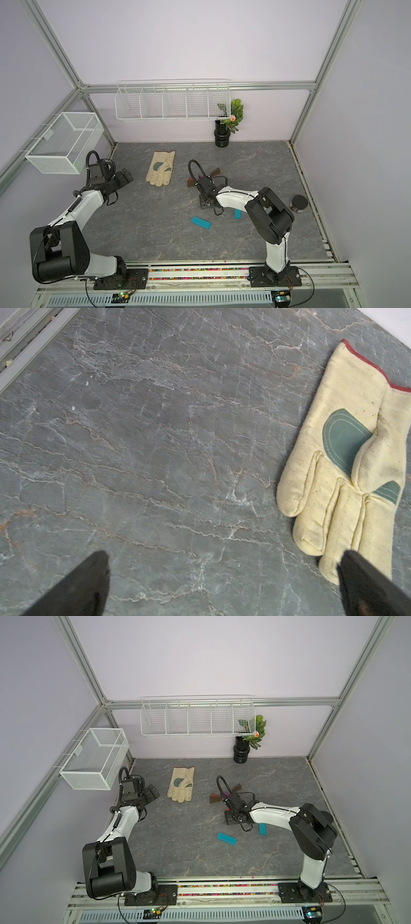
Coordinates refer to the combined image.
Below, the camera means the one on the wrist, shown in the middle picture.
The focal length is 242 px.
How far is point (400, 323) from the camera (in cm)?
37.1
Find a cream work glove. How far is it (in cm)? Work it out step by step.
Location: (352, 457)
Endpoints: (325, 577), (364, 358)
Apparent size = sqrt((364 - 325)^2 + (577 - 358)^2) = 222 px
Actual size: about 24.7 cm
Distance from the camera = focal length * actual size / apparent size = 242 * 24.7 / 222 = 26.9 cm
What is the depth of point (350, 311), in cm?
35.3
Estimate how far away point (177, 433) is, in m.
0.23
